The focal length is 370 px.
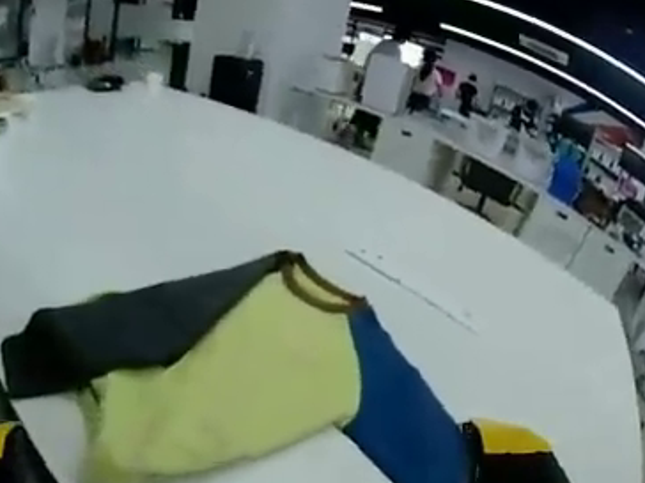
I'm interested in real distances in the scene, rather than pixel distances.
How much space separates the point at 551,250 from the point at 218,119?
2079 millimetres

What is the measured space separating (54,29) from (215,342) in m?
6.801

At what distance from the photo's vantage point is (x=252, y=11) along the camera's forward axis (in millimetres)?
2679

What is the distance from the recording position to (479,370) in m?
0.504

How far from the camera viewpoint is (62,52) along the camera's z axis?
4.615 metres

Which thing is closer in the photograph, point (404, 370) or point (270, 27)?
point (404, 370)

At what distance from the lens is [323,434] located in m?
0.349

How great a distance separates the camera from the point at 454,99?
5.933m

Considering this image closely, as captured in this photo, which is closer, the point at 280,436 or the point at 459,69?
the point at 280,436

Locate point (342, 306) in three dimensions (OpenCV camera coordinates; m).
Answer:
(0.030, 0.093, 0.533)

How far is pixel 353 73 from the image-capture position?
2.713 metres

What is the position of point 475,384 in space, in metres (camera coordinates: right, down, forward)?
(0.227, 0.195, 0.476)

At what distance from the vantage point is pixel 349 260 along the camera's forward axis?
661 mm

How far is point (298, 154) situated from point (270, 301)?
70.1cm

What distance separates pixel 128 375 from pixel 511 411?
1.621 feet

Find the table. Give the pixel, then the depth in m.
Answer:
[215,195], 0.739 m

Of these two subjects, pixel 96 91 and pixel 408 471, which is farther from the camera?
pixel 96 91

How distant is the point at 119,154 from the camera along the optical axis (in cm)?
81.8
